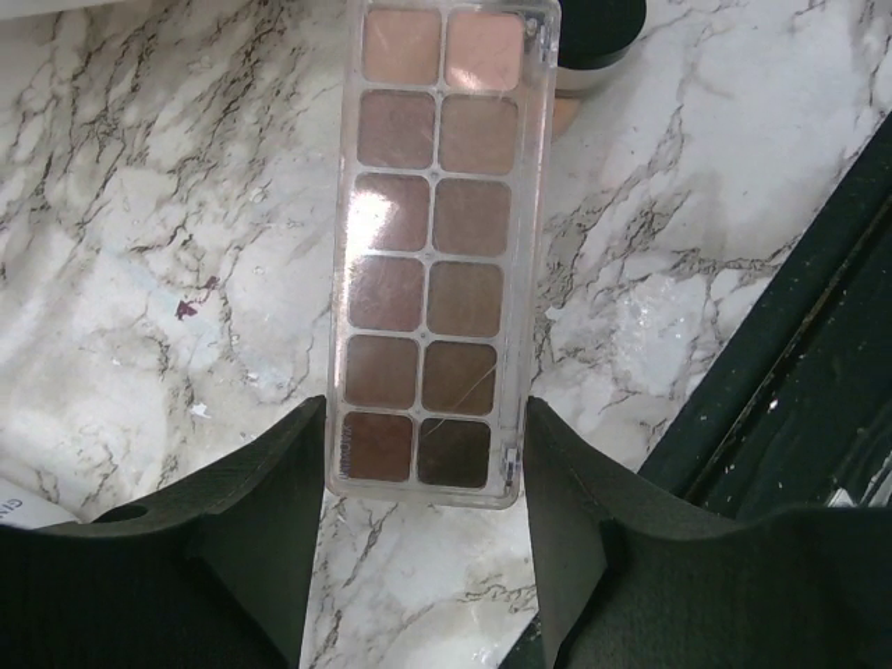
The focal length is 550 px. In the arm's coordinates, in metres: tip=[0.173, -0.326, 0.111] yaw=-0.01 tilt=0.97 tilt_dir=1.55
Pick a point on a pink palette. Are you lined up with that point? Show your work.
Pink palette: at (443, 251)
Spot straight below the gripper: (425, 410)
Error right in the image ≈ 0.005 m
Error up in the image ≈ 0.041 m
Image right, in the arm's axes = (cos(yaw), sin(yaw)) = (cos(-0.01), sin(-0.01)) = (1.000, -0.010)
Image up, in the arm's axes = (-sin(yaw), cos(yaw)) = (0.010, 1.000)
Move = error right · image right + error up · image up = 0.005 · (1.000, -0.010) + 0.041 · (0.010, 1.000) = (0.005, 0.041) m
New position = tip + move = (0.173, -0.326) + (0.005, 0.041) = (0.178, -0.285) m
Distance to move = √(0.005² + 0.041²) = 0.041 m
Lined up (within 0.02 m)? 0.041 ≥ 0.02, so no
